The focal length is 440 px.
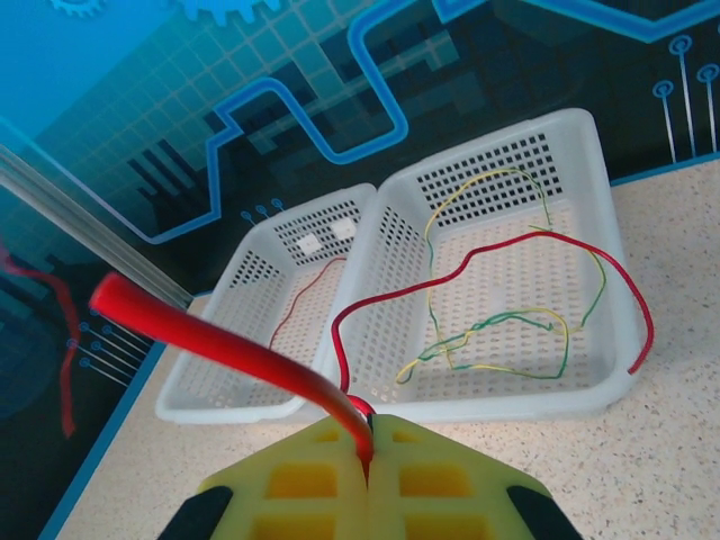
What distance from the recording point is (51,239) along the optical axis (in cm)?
81.3

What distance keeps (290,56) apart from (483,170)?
0.27m

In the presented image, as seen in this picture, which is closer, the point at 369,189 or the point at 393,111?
the point at 393,111

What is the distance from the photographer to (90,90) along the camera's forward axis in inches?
24.54

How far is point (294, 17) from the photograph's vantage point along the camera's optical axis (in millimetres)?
480

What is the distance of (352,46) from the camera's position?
19.24 inches

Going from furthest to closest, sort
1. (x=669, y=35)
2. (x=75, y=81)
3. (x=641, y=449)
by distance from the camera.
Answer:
(x=75, y=81), (x=669, y=35), (x=641, y=449)

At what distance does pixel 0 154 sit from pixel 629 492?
0.99 metres

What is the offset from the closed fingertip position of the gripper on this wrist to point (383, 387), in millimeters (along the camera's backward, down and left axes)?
(-363, 82, -21)

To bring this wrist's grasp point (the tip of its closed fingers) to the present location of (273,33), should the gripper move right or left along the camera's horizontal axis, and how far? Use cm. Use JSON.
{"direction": "left", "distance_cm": 10.1}

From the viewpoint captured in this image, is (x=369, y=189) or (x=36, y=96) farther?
(x=36, y=96)

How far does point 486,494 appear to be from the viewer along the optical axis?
6.1 cm

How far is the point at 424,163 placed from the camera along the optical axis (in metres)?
0.57

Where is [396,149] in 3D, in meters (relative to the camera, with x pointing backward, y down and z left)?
(-0.575, -0.164, -0.046)

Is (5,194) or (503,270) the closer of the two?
(503,270)

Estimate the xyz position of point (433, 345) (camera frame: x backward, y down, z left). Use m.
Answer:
(-0.481, 0.078, -0.078)

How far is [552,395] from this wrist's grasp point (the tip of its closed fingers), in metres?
0.23

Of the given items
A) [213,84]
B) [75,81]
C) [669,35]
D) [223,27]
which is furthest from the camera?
[75,81]

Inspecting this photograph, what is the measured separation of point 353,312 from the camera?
0.47 metres

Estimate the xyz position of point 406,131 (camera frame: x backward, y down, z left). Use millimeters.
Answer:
(-551, -180, -56)

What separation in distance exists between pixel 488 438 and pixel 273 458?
374mm

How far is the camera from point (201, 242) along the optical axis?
834mm

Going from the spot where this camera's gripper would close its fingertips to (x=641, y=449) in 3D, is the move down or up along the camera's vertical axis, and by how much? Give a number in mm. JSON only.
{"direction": "down", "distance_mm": 98}

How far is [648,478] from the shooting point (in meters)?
0.32

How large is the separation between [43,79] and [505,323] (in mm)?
714

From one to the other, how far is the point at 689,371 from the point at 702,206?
0.18 metres

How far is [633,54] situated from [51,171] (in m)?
0.90
